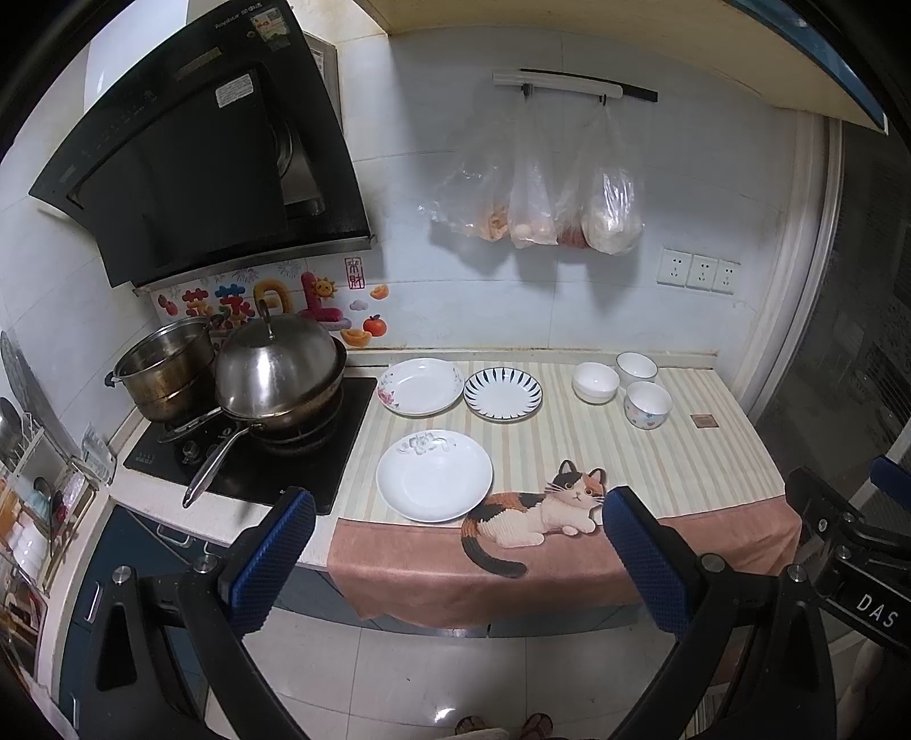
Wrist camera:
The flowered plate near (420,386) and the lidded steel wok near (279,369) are 36 centimetres apart.
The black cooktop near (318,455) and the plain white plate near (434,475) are 25 centimetres apart.
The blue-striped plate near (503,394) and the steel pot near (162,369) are 83 centimetres apart.
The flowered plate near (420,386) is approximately 21 centimetres in width.
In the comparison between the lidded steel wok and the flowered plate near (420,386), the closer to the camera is the lidded steel wok.
